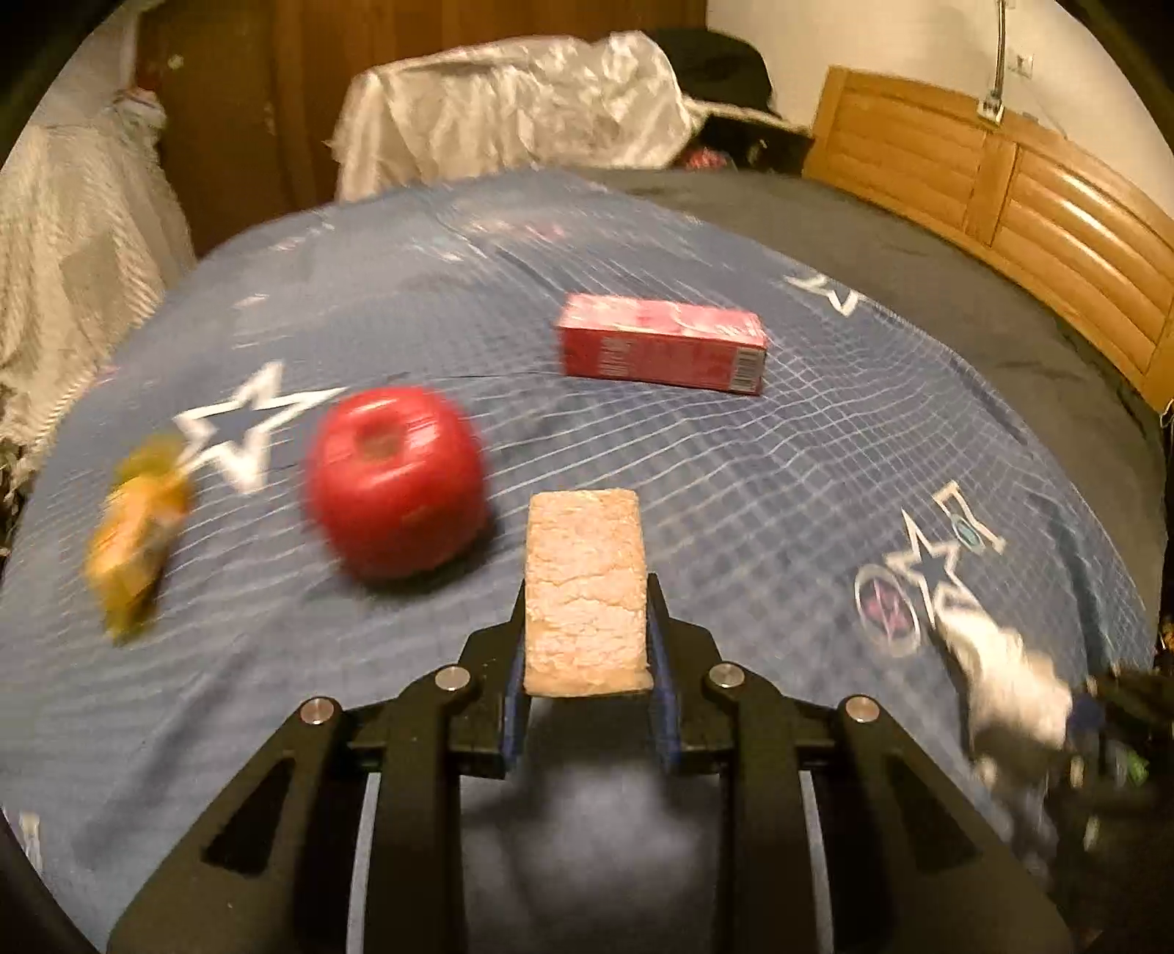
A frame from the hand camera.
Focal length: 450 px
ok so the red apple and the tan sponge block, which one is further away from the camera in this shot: The red apple
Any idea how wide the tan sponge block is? 2.6 centimeters
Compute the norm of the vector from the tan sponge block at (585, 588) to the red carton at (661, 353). 17.9 centimeters
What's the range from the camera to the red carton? 24.1 centimeters
